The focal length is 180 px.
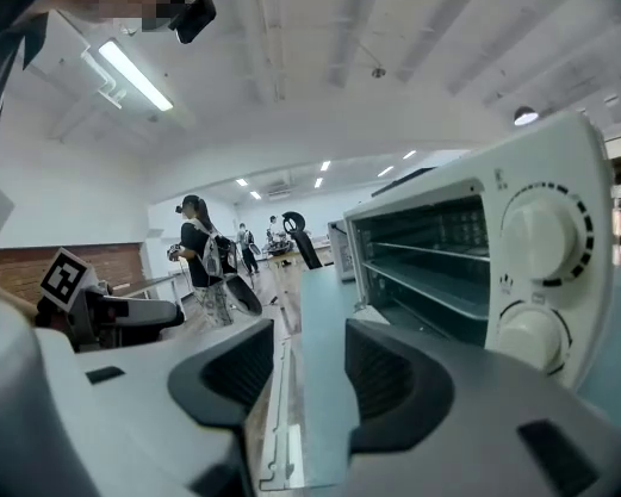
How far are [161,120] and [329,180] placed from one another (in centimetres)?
420.0

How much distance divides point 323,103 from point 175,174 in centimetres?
294.3

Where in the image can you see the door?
[426,268]

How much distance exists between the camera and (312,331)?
0.422m

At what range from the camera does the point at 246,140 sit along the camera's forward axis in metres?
2.600

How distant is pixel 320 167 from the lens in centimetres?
460.5

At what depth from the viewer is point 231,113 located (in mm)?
2490

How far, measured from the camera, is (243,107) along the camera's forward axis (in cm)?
249.4

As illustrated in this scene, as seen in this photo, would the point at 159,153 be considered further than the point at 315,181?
No

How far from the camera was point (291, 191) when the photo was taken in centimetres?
498.2

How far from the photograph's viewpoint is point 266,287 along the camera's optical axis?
11.804 ft

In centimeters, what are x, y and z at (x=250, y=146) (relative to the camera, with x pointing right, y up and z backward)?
(-99.7, 169.8, -262.4)

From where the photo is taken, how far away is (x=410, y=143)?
9.437 feet

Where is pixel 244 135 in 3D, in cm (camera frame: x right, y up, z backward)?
(-111.1, 190.0, -258.4)

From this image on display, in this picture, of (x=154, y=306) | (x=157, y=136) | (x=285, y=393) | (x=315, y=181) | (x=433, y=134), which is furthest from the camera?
(x=315, y=181)

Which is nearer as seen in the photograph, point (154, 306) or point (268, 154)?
point (154, 306)

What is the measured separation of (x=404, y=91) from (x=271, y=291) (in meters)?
4.884

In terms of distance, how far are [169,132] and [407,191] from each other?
3902mm
